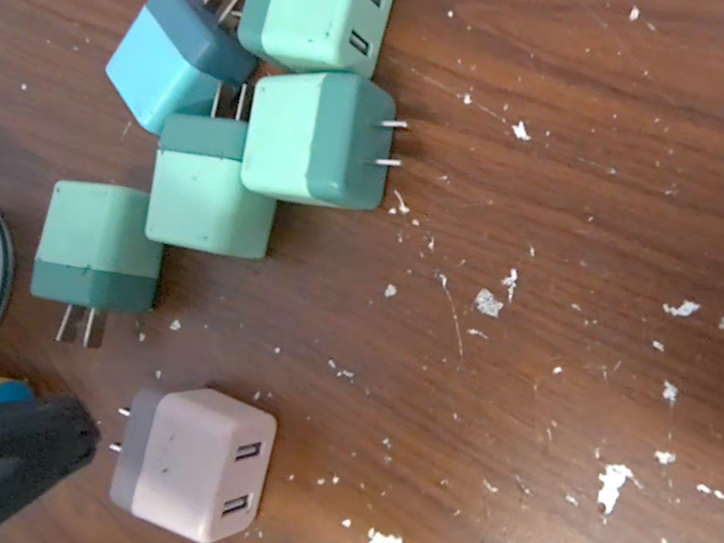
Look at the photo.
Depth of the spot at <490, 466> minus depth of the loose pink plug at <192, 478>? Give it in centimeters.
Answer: -3.7 cm
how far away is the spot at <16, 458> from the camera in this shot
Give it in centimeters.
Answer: 16.9 cm
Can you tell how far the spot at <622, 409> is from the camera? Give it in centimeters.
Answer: 17.9 cm
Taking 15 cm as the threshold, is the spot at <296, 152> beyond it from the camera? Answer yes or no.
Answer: yes
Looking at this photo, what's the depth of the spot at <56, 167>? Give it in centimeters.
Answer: 35.5 cm
